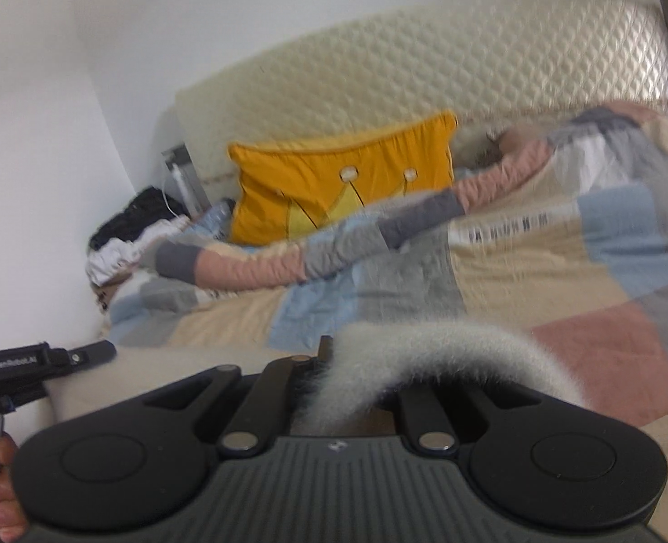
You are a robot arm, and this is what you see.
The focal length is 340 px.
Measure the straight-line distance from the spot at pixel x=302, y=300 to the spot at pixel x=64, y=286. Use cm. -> 103.8 cm.
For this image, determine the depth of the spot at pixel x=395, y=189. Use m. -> 0.766 m.
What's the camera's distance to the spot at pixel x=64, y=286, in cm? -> 97.7 cm.
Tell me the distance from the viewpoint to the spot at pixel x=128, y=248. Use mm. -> 1054 mm.
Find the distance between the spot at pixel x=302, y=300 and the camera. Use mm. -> 620 mm.
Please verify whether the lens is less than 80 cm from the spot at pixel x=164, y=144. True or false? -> False.
